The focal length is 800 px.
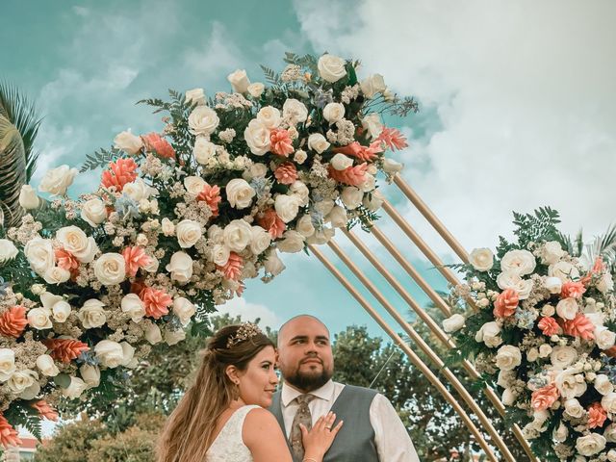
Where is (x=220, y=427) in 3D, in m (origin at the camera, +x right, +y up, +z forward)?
(-0.42, -0.94, 3.81)

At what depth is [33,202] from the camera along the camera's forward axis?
138 inches

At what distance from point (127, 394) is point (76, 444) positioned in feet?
3.36

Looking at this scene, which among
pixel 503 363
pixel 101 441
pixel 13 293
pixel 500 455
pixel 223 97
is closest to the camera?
pixel 13 293

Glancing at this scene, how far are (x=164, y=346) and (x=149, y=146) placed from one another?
1.03 m

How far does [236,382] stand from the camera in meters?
4.04

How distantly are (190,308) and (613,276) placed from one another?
12.7 ft

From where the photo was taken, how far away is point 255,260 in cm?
379

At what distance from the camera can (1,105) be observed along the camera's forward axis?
31.6 feet

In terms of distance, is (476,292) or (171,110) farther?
(476,292)

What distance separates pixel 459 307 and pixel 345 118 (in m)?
1.68

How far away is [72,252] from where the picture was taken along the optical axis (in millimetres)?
3271

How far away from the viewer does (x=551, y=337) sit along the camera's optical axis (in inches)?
183

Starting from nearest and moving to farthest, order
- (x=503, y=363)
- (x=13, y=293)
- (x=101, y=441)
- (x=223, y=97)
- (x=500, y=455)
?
(x=13, y=293) → (x=223, y=97) → (x=503, y=363) → (x=101, y=441) → (x=500, y=455)

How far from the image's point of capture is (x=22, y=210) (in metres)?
8.11

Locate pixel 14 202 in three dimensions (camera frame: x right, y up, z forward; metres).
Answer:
(-3.28, 0.32, 8.91)

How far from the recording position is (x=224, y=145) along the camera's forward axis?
3.78m

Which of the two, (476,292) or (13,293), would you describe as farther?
(476,292)

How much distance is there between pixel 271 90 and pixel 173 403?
9.02m

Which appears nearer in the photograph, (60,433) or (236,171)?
(236,171)

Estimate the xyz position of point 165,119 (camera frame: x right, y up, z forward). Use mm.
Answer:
(-695, 541, 3869)

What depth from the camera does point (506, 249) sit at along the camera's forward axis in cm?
493

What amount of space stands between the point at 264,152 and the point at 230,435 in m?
1.33
